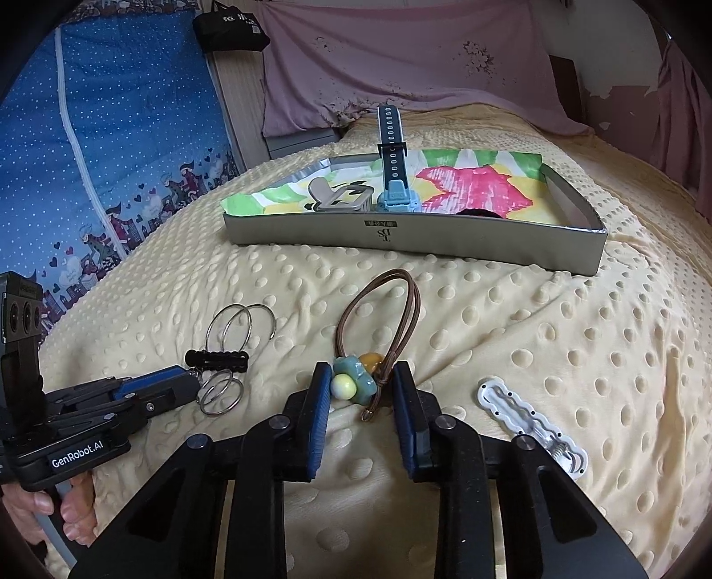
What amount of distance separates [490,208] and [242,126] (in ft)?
4.647

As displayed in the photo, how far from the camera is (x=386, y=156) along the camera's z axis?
0.204m

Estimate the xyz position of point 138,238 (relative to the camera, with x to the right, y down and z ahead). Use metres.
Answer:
(-0.724, -0.205, 0.672)

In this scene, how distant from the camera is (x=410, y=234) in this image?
0.178 metres

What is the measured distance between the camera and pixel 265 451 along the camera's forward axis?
6.2 cm

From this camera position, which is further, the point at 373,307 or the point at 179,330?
the point at 179,330

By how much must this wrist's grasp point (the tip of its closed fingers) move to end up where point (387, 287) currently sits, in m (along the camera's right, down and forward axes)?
(0.017, -0.044, 0.032)

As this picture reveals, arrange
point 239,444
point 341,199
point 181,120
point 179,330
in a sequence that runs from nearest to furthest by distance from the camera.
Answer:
point 239,444 → point 179,330 → point 341,199 → point 181,120

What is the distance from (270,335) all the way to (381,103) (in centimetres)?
135.3

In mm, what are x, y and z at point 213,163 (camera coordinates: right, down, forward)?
(-606, -575, 932)

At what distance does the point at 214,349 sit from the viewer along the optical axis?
16.1 centimetres

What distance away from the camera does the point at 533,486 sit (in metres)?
0.045

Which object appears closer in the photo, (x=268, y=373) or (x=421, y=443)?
(x=421, y=443)

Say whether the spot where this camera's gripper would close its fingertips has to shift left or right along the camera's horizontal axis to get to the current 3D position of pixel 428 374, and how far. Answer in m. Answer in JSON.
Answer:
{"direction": "right", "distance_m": 0.029}

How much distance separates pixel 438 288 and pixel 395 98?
1345 mm

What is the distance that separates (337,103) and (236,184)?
3.138ft

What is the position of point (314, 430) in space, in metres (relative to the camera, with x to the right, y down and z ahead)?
(-0.013, 0.039, 0.075)

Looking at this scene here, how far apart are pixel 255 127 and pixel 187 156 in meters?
0.572

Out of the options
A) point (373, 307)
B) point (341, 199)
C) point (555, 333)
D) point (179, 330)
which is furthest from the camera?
point (341, 199)

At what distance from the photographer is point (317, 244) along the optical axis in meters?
0.216

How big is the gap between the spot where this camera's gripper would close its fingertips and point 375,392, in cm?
2.5

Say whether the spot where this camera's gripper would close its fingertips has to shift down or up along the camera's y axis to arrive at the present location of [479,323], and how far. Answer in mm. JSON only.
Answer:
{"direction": "up", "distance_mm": 25}

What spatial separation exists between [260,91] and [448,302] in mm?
1699

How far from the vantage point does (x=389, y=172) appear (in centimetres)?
20.8

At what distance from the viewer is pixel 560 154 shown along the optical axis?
42.5 cm

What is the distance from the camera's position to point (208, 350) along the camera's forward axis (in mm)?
161

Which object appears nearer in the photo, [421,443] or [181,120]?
[421,443]
